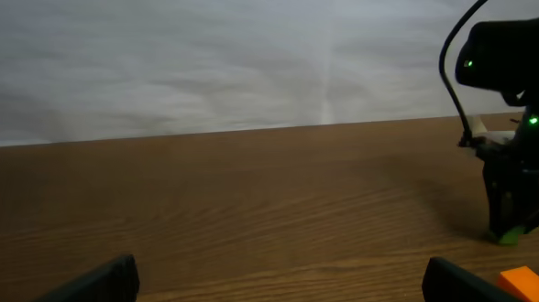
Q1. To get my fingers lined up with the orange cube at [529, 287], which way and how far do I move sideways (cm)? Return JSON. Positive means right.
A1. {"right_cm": 18.4}

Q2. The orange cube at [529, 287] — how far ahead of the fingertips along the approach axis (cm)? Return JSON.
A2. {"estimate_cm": 9.0}

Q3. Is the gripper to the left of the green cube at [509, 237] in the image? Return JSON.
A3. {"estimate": true}

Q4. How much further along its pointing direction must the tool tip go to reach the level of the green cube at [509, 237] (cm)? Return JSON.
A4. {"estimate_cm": 21.2}

